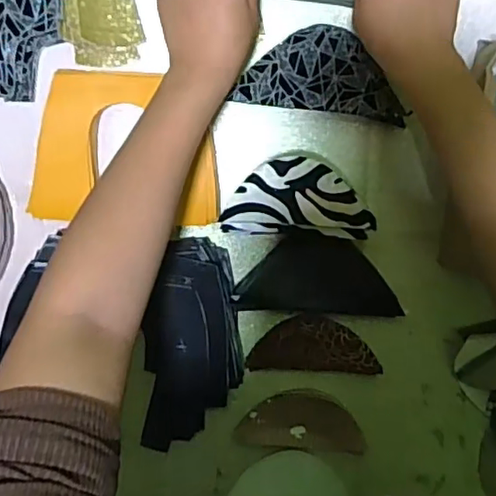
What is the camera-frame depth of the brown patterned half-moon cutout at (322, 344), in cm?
53.1
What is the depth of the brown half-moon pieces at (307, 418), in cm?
54.0
